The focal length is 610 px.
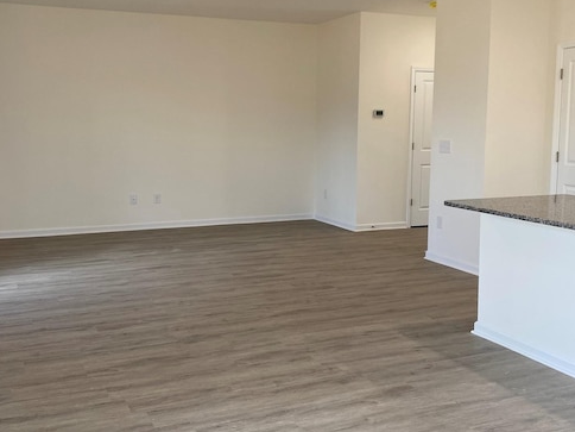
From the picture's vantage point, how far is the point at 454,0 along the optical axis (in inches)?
223

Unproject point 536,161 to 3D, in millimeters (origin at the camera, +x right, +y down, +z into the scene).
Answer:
(2283, -505, 5694)

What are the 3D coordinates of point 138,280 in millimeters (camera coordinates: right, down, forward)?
(-1304, 560, 5267)

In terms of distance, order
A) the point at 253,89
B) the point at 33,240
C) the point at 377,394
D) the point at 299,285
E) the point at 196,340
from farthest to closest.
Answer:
the point at 253,89 > the point at 33,240 > the point at 299,285 > the point at 196,340 > the point at 377,394

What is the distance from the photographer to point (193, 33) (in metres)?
7.64

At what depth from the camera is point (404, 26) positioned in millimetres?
7524

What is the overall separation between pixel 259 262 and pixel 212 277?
75cm

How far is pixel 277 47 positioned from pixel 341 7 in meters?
1.39

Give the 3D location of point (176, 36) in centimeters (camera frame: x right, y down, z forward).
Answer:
(-140, -227, 755)

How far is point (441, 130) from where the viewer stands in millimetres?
5977

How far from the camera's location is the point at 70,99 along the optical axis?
711cm

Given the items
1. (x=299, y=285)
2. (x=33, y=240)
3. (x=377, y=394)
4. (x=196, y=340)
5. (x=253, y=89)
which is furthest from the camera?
(x=253, y=89)

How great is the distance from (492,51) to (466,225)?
1586mm

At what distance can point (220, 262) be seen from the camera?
5982mm

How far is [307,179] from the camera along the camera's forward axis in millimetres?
8592

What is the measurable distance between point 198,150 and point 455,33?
11.8 feet

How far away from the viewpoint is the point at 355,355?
12.0 ft

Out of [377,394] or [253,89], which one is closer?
[377,394]

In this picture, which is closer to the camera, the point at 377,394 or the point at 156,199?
the point at 377,394

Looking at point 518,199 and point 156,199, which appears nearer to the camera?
point 518,199

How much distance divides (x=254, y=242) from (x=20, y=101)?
10.4 ft

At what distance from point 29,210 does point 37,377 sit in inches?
169

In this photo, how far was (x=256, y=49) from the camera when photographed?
802 centimetres
